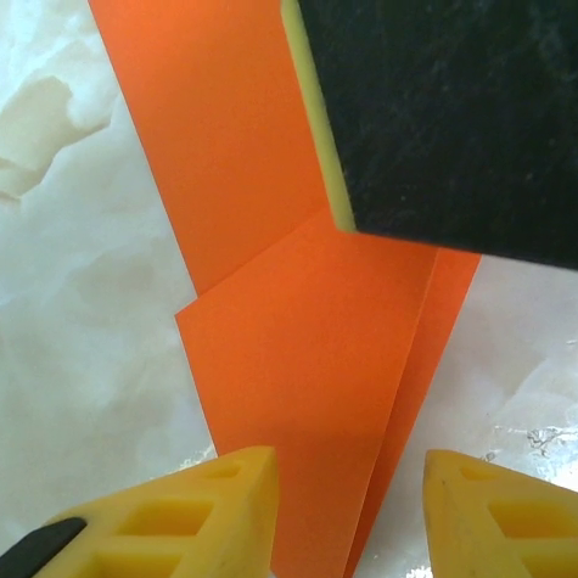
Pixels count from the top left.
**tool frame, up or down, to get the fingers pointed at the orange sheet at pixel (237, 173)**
It's up in the gripper's frame.

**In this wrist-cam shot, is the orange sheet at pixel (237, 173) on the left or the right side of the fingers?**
The answer is left.

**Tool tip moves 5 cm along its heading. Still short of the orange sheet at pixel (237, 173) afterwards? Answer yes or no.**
Yes

